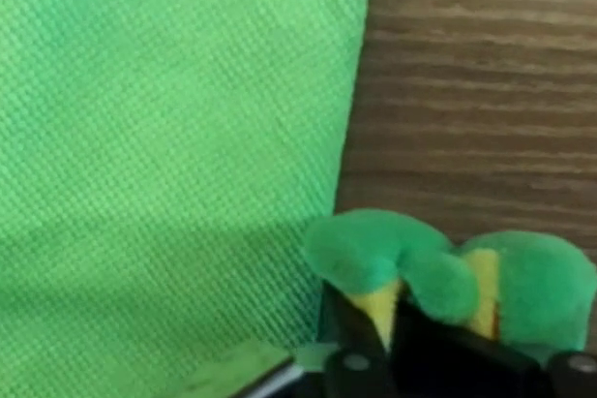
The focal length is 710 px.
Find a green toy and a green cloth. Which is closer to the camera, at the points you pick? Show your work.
Green toy: at (510, 285), depth: about 14.6 cm
Green cloth: at (58, 241), depth: about 16.7 cm
Comparison: 14.6 < 16.7
Closer to the camera: green toy
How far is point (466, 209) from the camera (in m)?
0.182
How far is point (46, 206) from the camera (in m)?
0.164
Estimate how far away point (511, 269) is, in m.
0.147
